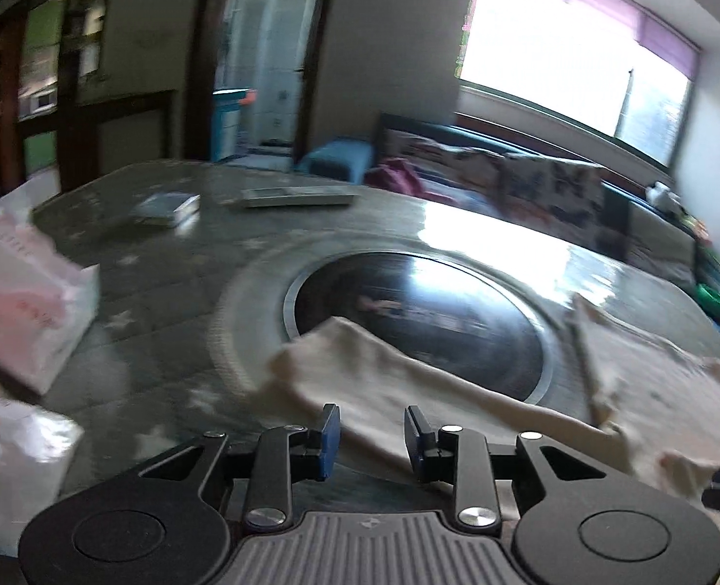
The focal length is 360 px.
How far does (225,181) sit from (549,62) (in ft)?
8.953

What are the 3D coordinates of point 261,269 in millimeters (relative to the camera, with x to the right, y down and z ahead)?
(-90, -22, 324)

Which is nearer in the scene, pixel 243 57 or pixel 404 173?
pixel 404 173

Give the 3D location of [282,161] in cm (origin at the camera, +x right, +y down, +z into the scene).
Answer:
(-73.8, -125.1, 322.8)

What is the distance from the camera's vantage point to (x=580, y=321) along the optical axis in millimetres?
319

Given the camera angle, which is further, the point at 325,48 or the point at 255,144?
the point at 255,144

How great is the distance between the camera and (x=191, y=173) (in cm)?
54.9

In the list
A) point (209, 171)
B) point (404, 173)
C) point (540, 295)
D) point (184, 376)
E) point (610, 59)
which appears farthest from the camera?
point (610, 59)

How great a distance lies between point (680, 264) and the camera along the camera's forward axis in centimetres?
157.2

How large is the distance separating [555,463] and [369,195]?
0.516 m

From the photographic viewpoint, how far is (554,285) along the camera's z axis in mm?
406

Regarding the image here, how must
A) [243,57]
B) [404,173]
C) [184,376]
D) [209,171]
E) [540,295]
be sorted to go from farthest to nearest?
[243,57]
[404,173]
[209,171]
[540,295]
[184,376]

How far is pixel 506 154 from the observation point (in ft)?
5.513

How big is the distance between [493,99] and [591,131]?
86.4 cm

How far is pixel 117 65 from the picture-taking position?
1.665 metres

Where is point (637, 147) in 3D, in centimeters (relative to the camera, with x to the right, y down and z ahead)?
(227.7, -128.3, 218.0)

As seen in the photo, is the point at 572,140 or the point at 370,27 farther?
the point at 572,140

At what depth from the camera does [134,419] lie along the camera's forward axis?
0.168m

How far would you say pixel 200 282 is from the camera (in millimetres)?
291

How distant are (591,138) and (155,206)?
2.871 m

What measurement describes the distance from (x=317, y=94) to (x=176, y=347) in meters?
1.955

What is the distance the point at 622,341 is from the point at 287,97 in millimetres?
4109

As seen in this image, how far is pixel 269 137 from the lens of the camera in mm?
3826
